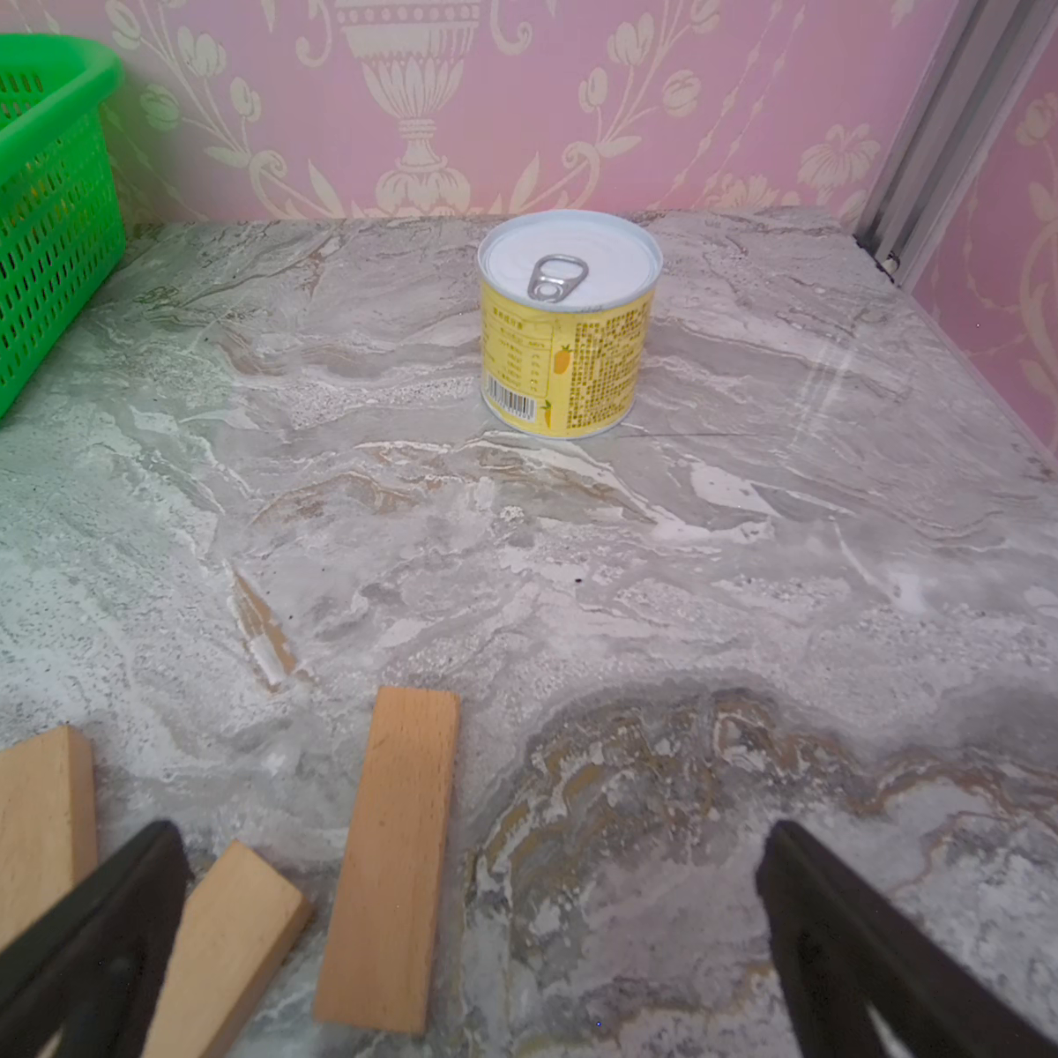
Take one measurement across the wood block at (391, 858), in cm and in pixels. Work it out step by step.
Real size: about 2.4 cm
Edges: (345, 853), (442, 864)
Size in pixels = sqrt((442 - 345)^2 + (864 - 853)^2) = 98 px
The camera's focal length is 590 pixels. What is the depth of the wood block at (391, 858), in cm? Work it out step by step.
Depth = focal length * real size / size in pixels = 590 * 2.4 / 98 = 14.4 cm
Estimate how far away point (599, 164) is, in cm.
39.4
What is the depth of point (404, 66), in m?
0.356
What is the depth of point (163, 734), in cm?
18.5
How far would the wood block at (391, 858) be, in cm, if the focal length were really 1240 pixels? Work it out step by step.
Depth = focal length * real size / size in pixels = 1240 * 2.4 / 98 = 30.4 cm
